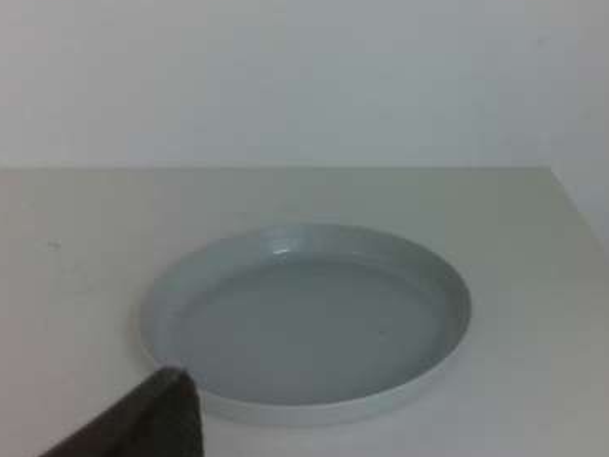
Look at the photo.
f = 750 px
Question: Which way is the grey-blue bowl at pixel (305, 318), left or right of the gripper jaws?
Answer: left

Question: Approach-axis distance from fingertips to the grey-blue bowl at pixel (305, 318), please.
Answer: 29.0 centimeters

